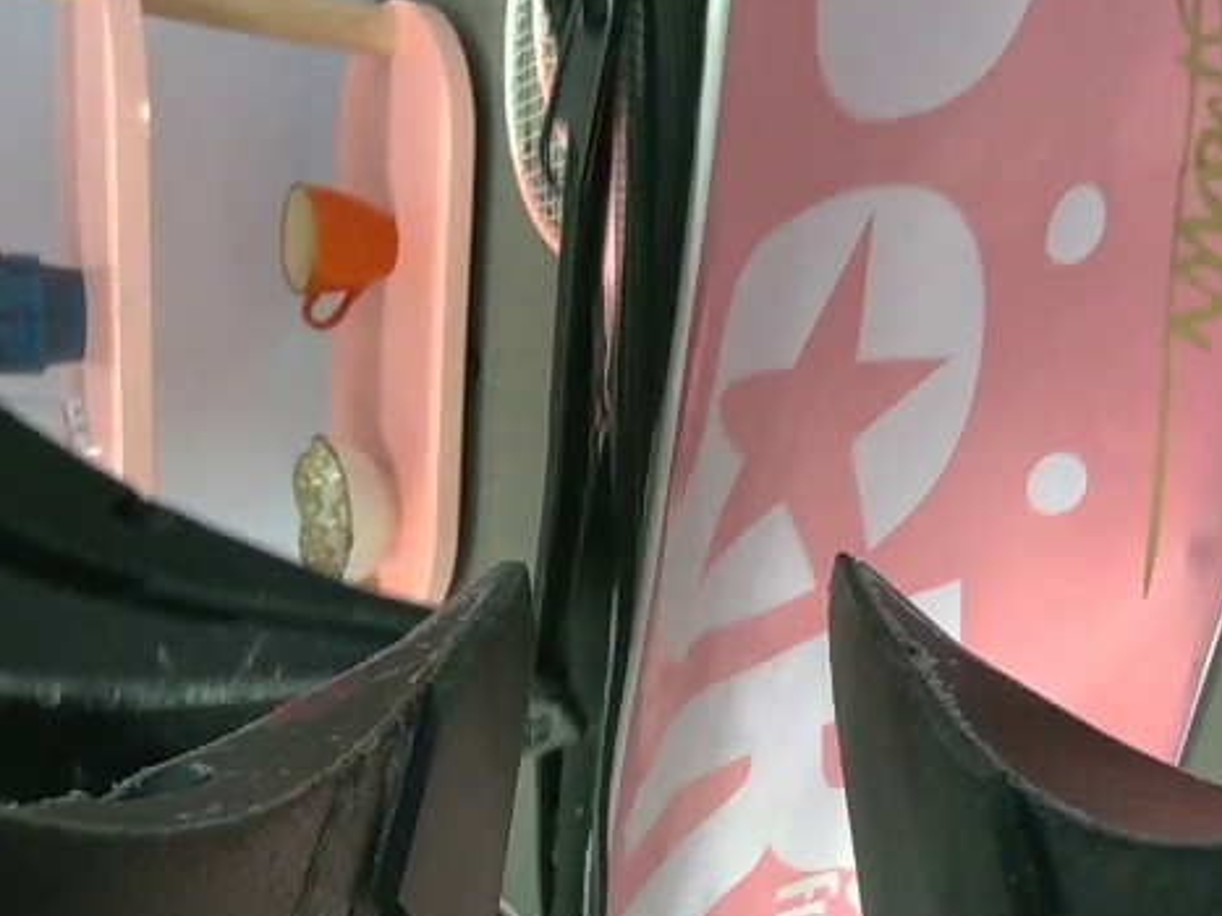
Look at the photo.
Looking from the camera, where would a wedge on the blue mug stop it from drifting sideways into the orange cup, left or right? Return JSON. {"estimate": "right"}
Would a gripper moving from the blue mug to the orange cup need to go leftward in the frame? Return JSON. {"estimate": "no"}
